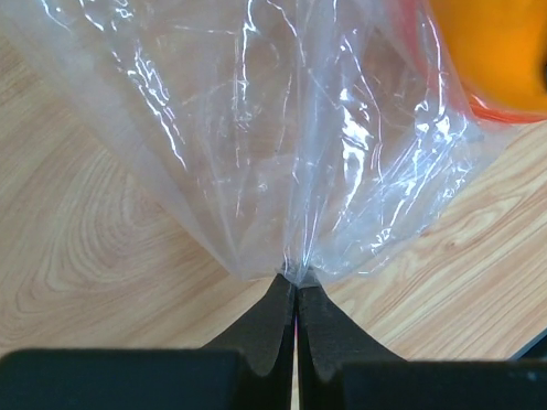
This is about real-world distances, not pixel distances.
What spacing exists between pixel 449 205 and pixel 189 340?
131 millimetres

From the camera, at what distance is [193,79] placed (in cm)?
16.8

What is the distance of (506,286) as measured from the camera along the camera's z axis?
20.7 centimetres

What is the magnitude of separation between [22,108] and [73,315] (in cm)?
8.1

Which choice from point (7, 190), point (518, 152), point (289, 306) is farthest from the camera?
point (518, 152)

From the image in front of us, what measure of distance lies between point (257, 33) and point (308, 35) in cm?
2.0

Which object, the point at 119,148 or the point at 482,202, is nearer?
the point at 119,148

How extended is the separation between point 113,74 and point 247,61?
0.050 metres

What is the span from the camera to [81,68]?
6.37 inches

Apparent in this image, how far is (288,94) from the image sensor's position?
173 mm

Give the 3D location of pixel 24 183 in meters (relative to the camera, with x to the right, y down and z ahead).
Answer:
(-0.092, -0.008, 0.165)

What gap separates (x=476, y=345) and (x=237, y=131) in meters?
0.159

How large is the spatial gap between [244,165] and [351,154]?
0.146ft

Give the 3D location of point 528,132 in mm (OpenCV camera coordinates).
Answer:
(121, -34, 196)

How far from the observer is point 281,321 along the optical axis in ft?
0.301

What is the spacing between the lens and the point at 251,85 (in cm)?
17.0

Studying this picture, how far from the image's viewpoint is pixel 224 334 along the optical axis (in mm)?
84

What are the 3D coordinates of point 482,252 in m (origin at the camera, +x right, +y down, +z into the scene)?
(0.101, 0.023, 0.202)

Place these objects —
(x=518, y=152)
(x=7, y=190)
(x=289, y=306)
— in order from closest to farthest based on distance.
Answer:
(x=289, y=306)
(x=7, y=190)
(x=518, y=152)

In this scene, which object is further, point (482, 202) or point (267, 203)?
point (482, 202)

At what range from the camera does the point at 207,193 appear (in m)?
0.173

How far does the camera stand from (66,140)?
16.5 centimetres

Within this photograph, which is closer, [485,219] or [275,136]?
[275,136]
